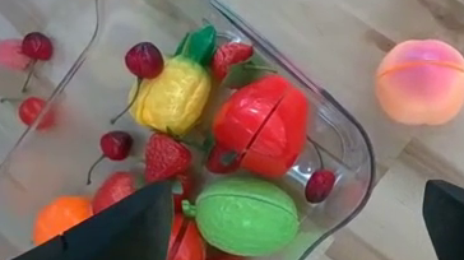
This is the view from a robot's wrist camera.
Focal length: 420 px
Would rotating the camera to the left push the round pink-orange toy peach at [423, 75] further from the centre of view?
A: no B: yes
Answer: B
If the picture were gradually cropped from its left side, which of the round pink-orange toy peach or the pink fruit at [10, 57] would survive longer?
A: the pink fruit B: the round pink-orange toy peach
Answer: B
